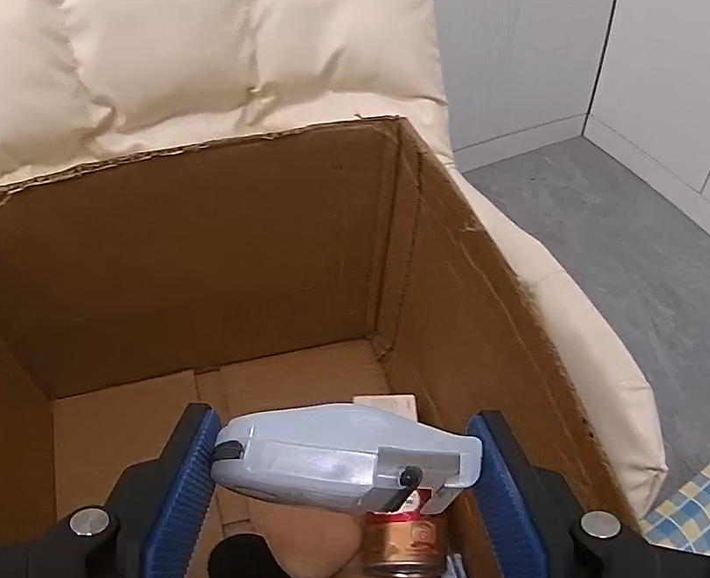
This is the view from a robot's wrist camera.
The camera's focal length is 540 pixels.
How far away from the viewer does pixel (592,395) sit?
Around 320 millimetres
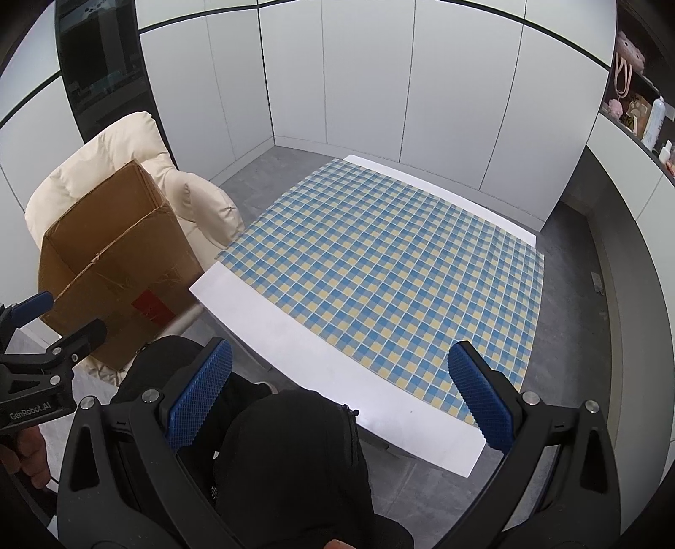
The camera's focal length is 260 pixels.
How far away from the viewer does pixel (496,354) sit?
Around 338 millimetres
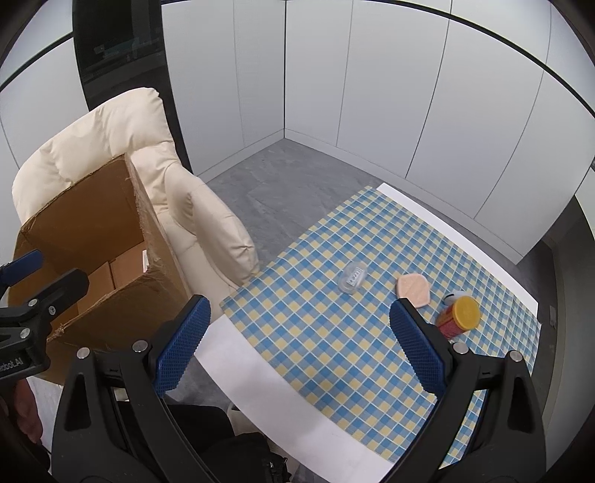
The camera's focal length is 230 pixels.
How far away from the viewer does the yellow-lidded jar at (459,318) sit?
Around 255 millimetres
